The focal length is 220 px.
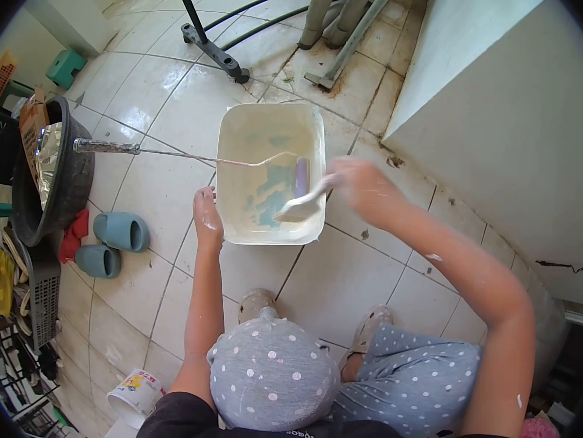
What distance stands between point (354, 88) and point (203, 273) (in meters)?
0.666

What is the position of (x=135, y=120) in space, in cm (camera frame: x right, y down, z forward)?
(-55.5, -34.8, 59.5)

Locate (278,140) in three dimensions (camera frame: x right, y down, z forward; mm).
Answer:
(-35, -207, 569)

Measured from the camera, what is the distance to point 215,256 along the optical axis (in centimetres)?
39.2

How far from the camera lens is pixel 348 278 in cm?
58.9

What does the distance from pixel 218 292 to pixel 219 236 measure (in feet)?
0.351

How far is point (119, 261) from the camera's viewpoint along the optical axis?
22.17 inches

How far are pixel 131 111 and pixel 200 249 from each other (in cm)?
65.7

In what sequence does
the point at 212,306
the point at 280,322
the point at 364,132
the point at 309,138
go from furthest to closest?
the point at 364,132
the point at 309,138
the point at 212,306
the point at 280,322

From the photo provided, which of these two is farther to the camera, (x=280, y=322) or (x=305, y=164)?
(x=305, y=164)

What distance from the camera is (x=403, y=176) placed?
23.59 inches

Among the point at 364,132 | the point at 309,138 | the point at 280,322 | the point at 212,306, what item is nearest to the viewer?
the point at 280,322

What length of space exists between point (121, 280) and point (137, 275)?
0.088 metres

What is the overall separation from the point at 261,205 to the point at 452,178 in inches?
24.19

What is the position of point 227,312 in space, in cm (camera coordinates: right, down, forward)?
(-17.9, 26.2, 57.6)

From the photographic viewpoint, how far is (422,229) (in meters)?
0.238

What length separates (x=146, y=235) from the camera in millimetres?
561

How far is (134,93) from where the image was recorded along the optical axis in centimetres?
60.2

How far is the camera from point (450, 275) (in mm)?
220

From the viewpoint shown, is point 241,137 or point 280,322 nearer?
point 280,322

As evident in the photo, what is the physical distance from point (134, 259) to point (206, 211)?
40.9cm

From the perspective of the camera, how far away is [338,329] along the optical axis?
58.8cm

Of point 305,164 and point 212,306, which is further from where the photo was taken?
point 305,164
